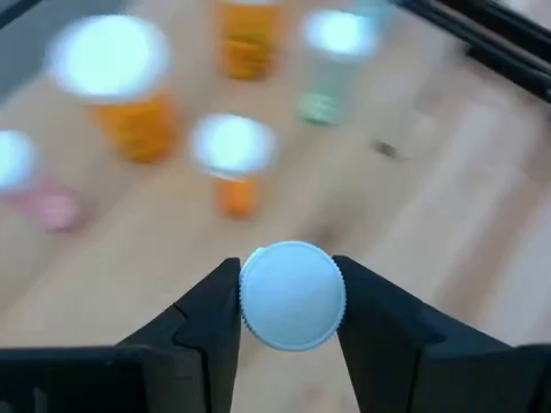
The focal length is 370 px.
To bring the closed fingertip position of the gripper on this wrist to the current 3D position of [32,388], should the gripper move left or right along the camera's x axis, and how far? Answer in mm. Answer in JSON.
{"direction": "left", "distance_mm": 27}

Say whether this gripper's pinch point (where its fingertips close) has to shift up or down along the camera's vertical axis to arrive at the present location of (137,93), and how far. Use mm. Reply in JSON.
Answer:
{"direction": "up", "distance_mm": 68}

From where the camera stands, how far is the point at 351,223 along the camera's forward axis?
36.4 centimetres

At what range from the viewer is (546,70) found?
430mm

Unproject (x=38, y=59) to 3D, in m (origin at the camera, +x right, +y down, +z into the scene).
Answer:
(-0.936, -0.583, 1.401)

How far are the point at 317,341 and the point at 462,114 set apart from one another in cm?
41.0

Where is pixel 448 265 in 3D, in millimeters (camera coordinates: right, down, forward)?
(160, 55, 356)

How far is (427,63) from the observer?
252 mm

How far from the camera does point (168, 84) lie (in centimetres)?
23.1

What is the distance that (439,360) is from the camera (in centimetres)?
5.6

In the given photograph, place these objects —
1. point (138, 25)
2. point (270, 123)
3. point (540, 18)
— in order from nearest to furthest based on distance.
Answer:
point (138, 25), point (270, 123), point (540, 18)

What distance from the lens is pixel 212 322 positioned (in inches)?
2.65

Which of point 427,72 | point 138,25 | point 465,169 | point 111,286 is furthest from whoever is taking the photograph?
point 465,169

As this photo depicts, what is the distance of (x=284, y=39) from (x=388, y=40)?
0.071 m

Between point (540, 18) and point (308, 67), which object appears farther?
point (540, 18)

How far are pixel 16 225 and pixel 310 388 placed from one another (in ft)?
0.814

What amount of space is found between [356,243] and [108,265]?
9.26 inches

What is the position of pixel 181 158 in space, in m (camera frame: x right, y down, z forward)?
(-0.054, -0.028, 0.213)

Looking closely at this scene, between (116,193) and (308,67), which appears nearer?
(116,193)

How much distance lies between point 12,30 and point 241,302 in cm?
188.3

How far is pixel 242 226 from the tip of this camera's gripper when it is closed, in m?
0.093

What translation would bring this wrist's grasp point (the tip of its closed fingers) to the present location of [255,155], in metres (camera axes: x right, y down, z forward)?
(-0.011, -0.040, 0.038)

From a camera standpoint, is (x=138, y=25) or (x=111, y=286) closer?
(x=138, y=25)

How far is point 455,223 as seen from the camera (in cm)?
37.2

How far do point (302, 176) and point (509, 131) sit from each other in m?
0.318

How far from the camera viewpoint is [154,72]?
156 millimetres

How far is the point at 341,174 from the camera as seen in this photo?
0.711ft
